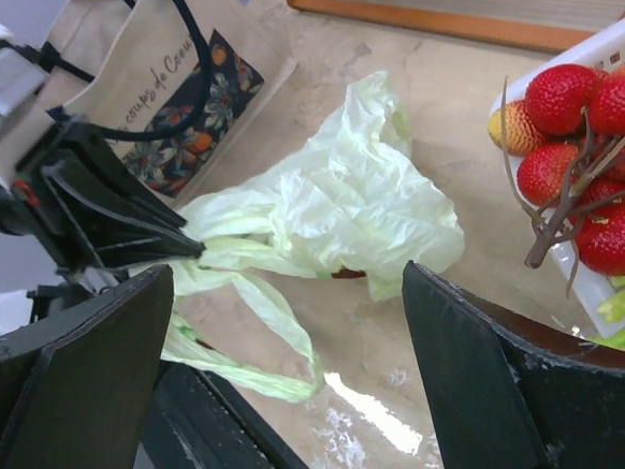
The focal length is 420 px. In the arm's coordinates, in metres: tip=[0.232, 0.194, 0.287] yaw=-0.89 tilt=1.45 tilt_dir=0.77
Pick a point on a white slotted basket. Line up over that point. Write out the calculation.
White slotted basket: pixel (601, 50)
Spot straight below the gripper: (478, 382)
Offset right in the image ~ 0.150 m
Offset up in the image ~ 0.188 m
Image right, in the arm's axes = (cos(yaw), sin(yaw)) = (cos(-0.89), sin(-0.89)) = (0.629, -0.777)
Image up, in the arm's axes = (-sin(yaw), cos(yaw)) = (0.777, 0.629)
Move = offset right * image right + offset up * image up = 0.150 * (0.629, -0.777) + 0.188 * (0.777, 0.629) = (0.240, 0.002) m
New position = tip + move = (0.232, 0.194) + (0.240, 0.002) = (0.472, 0.196) m
Distance to move = sqrt(0.240**2 + 0.002**2) = 0.240 m
Lined up already (within 0.02 m)? 0.240 >= 0.02, so no
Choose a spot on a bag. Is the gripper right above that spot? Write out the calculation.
Bag: pixel (185, 69)
Spot straight below the gripper: (478, 382)
Offset right in the image ~ -0.226 m
Offset up in the image ~ 0.360 m
Image right, in the arm's axes = (cos(yaw), sin(yaw)) = (cos(-0.89), sin(-0.89)) = (0.629, -0.777)
Image up, in the arm's axes = (-sin(yaw), cos(yaw)) = (0.777, 0.629)
Move = offset right * image right + offset up * image up = -0.226 * (0.629, -0.777) + 0.360 * (0.777, 0.629) = (0.138, 0.402) m
New position = tip + move = (0.232, 0.194) + (0.138, 0.402) = (0.370, 0.596) m
Distance to move = sqrt(0.138**2 + 0.402**2) = 0.425 m
Lined up (within 0.02 m)? 0.425 >= 0.02, so no
